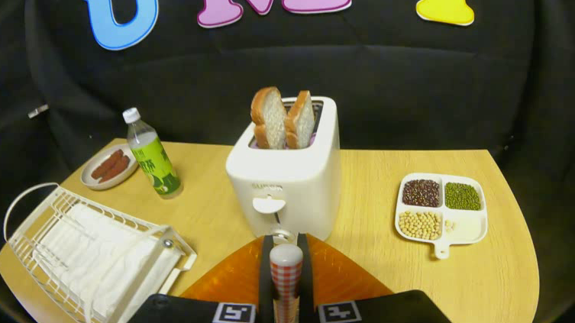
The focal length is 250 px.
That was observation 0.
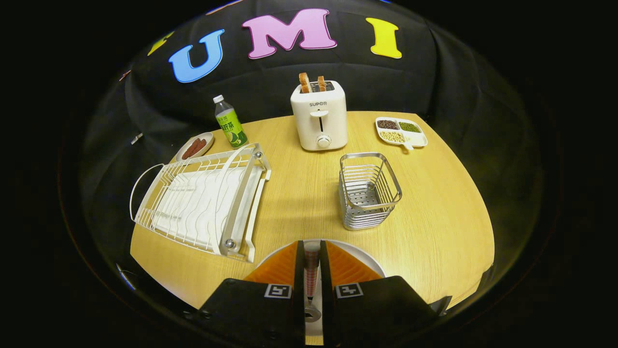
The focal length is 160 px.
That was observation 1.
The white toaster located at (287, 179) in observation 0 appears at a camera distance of 0.255 meters.
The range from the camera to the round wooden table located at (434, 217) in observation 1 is 0.230 meters.
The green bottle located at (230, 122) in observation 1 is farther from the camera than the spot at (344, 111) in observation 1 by 0.070 meters.
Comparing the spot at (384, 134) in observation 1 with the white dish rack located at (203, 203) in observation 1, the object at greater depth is the spot at (384, 134) in observation 1.
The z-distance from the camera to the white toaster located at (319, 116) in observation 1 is 0.293 meters.
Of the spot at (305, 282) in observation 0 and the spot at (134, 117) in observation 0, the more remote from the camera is the spot at (134, 117) in observation 0.
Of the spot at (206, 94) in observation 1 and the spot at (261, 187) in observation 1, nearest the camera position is the spot at (261, 187) in observation 1.
